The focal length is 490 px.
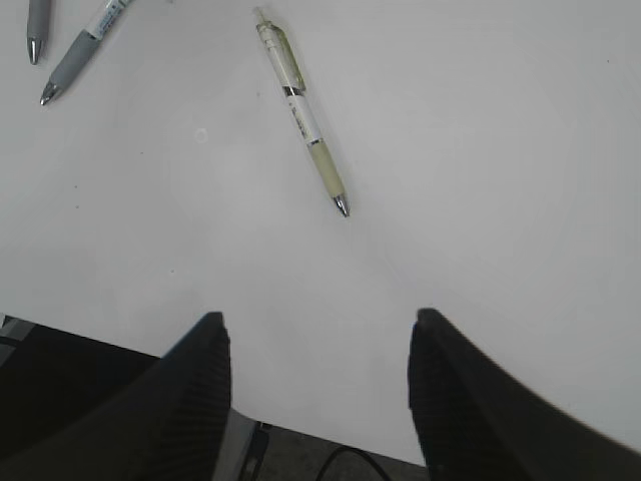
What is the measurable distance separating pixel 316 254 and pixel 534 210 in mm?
154

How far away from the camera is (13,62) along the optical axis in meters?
0.328

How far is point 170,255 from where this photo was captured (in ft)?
1.113

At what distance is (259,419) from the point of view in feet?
1.141

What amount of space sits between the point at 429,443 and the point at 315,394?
255 mm

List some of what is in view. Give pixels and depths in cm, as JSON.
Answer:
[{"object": "cream pen", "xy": [301, 114], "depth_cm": 32.6}]

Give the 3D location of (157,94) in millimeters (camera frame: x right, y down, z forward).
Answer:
(-111, -85, 332)

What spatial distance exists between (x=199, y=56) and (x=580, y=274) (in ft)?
0.989

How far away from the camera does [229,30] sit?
331mm

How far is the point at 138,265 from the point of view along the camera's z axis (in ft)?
1.113

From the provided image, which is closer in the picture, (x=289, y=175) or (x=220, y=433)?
(x=220, y=433)

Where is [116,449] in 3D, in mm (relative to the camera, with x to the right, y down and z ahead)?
(-28, 31, 66)

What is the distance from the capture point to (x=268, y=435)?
1097 millimetres

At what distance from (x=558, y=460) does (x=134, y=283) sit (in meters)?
0.320

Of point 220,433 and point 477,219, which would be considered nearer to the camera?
point 220,433

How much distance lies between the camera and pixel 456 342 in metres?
0.099

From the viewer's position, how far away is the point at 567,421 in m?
0.074
